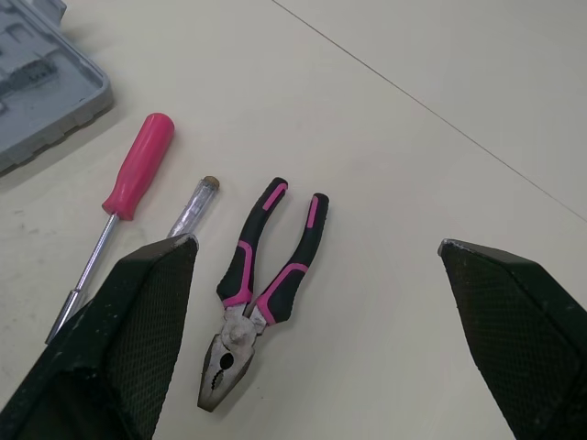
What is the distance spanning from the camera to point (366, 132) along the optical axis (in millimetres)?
307

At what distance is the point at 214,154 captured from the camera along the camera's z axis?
0.281 m

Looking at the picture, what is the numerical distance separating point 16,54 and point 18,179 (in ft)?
0.365

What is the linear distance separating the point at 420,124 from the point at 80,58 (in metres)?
0.289

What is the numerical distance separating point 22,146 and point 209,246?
0.151 meters

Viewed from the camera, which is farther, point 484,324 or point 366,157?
point 366,157

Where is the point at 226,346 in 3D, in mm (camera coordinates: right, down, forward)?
(-40, 75, 211)

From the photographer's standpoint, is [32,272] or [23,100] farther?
[23,100]

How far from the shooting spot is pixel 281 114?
0.305m

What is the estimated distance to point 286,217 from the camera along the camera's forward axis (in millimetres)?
264

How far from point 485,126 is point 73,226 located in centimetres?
35.1

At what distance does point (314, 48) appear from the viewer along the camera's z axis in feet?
1.134

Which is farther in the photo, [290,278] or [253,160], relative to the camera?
[253,160]

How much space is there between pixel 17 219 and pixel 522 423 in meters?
0.298

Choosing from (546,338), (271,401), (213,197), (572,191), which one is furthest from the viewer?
(572,191)

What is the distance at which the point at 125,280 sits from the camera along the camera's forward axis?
0.222 feet

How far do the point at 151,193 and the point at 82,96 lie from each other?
10.5 centimetres

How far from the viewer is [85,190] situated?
25.9cm

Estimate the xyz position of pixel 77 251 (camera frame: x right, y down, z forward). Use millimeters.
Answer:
(-146, 21, 240)

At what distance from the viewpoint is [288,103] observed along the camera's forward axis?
0.312 metres

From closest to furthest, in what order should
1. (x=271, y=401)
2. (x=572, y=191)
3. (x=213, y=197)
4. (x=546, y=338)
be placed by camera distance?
(x=546, y=338) < (x=271, y=401) < (x=213, y=197) < (x=572, y=191)

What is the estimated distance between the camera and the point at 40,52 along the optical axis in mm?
289

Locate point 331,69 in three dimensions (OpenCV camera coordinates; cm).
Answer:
(3.5, -14.3, 33.6)
